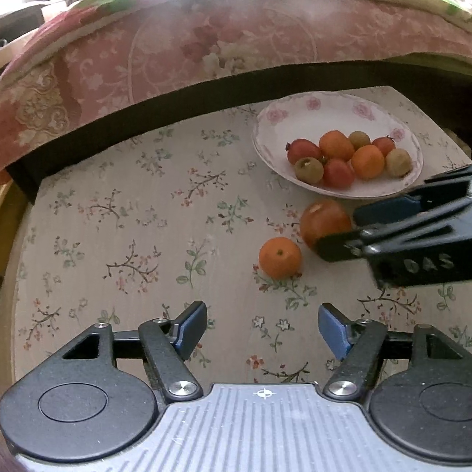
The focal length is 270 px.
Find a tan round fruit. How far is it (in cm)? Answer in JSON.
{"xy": [399, 163], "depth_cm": 23.4}
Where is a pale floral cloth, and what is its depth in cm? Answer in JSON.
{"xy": [163, 222], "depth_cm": 24.6}
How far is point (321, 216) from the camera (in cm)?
20.1
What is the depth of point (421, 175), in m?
0.270
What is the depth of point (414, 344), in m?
0.079
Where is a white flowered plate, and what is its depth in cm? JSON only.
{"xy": [306, 115], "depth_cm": 30.8}
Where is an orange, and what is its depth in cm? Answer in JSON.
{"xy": [280, 254], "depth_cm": 19.9}
